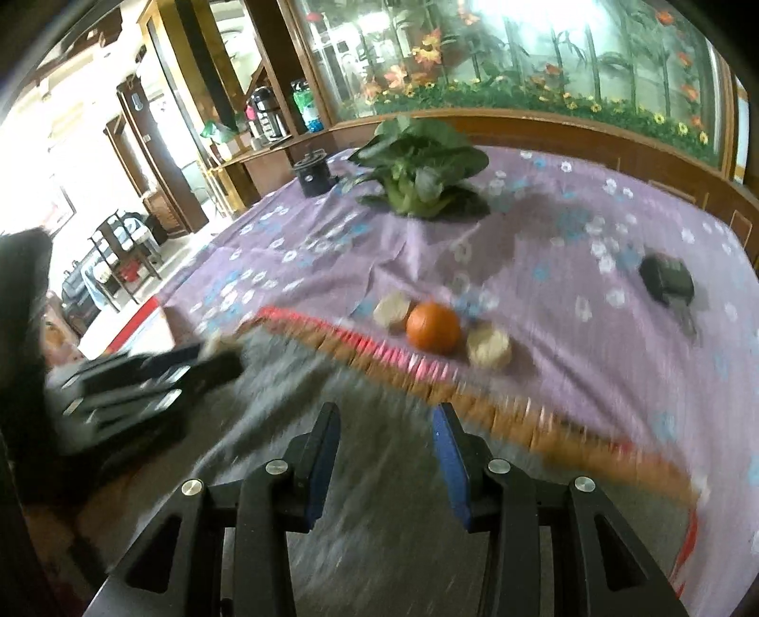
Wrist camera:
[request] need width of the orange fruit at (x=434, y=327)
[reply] About 3.5cm across.
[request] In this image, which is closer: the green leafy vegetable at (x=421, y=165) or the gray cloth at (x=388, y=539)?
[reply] The gray cloth is closest.
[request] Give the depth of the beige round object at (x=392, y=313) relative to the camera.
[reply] Close to 21.1cm.
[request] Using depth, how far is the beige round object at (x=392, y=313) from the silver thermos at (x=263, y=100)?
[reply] Estimated: 186.7cm.
